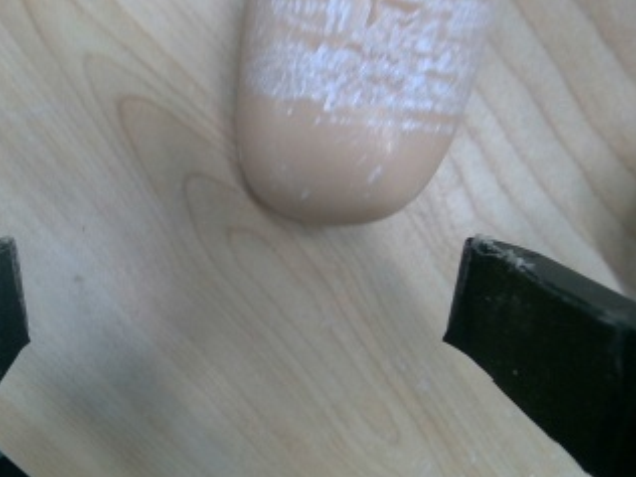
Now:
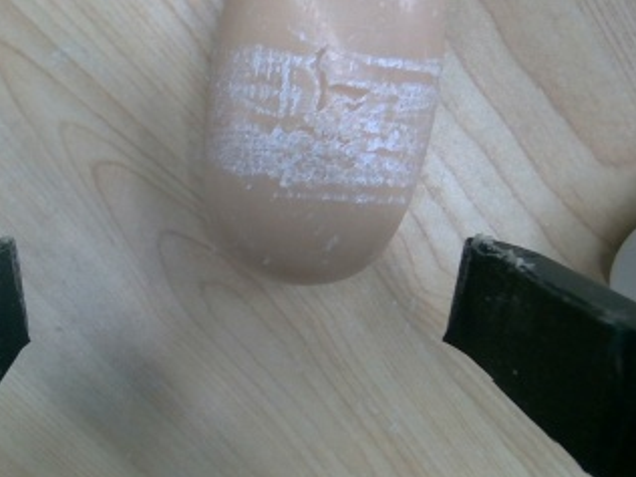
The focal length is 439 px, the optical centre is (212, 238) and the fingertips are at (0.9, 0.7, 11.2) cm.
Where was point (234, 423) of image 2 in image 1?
[257, 380]
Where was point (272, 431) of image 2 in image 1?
[296, 389]
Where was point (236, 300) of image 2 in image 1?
[264, 248]
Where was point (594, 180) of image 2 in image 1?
out of view
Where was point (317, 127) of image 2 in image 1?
[365, 45]
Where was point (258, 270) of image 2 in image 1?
[290, 212]
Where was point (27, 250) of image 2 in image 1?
[45, 193]
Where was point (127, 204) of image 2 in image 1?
[153, 143]
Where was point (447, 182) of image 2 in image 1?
[488, 122]
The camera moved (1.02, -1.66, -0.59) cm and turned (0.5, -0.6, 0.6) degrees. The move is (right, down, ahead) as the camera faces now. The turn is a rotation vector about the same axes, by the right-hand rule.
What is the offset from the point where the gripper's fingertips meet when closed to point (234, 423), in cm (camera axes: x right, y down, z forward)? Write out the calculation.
Match in image 1: (257, 380)
Lens distortion: small
With the camera's turn undone = (257, 380) rotated by (-0.5, 0.6, -0.6) degrees = (263, 384)
Shift in y = 384 - 423 = -39 px
Pixels from centre = 384 - 238 = 146 px
Depth = (focal length × move down - pixels from centre × move ahead) / shift = (439 × (-1.66) - 146 × (-0.59)) / (-39) = (-728.74 - (-86.14)) / (-39) = -642.6 / (-39) = 16.5 cm
Right of the camera = (x - centre x) × depth / focal length = (234 - 212) × 16.5 / 439 = 0.8 cm
Down from the camera = (y - centre y) × depth / focal length = (423 - 238) × 16.5 / 439 = 7.0 cm
Offset = (right, down, depth) - fingertips = (0.8, 7.0, 16.5) - (0.9, 0.7, 11.2) = (-0.1, 6.3, 5.3) cm
Between the fingers? no
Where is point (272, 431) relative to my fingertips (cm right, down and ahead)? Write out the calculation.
Match in image 1: (296, 389)
Lens distortion: small
With the camera's turn undone = (296, 389) rotated by (-0.5, 0.6, -0.6) degrees = (303, 393)
Shift in y = 393 - 431 = -38 px
Pixels from centre = 393 - 238 = 155 px
Depth = (focal length × move down - pixels from centre × move ahead) / shift = (439 × (-1.66) - 155 × (-0.59)) / (-38) = (-728.74 - (-91.45)) / (-38) = -637.29 / (-38) = 16.8 cm
Right of the camera = (x - centre x) × depth / focal length = (272 - 212) × 16.8 / 439 = 2.3 cm
Down from the camera = (y - centre y) × depth / focal length = (431 - 238) × 16.8 / 439 = 7.4 cm
Offset = (right, down, depth) - fingertips = (2.3, 7.4, 16.8) - (0.9, 0.7, 11.2) = (1.4, 6.7, 5.6) cm
Between the fingers? no
